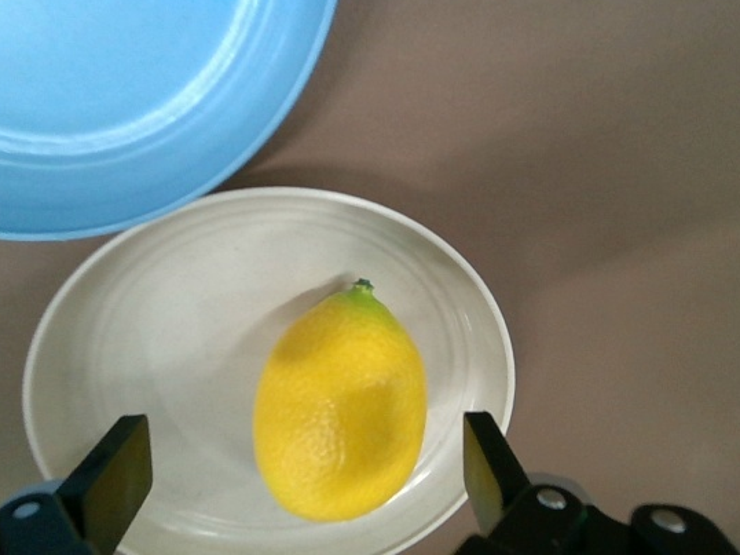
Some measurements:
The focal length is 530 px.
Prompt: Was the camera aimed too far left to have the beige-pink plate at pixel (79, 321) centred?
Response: no

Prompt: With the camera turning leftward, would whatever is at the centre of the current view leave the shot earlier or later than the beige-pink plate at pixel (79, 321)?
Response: earlier

